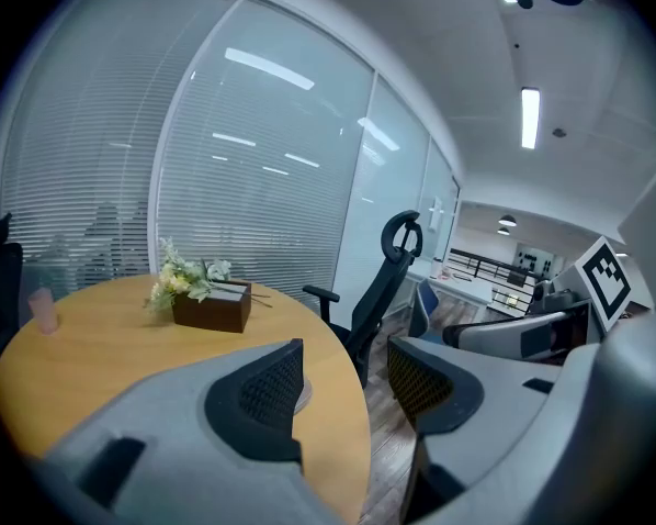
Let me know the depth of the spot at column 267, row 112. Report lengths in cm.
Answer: 62.2 centimeters.
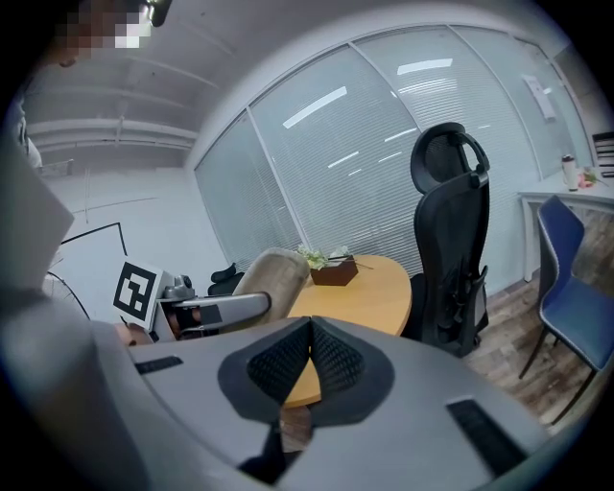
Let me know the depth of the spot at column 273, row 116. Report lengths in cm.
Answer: 96.7 centimeters.
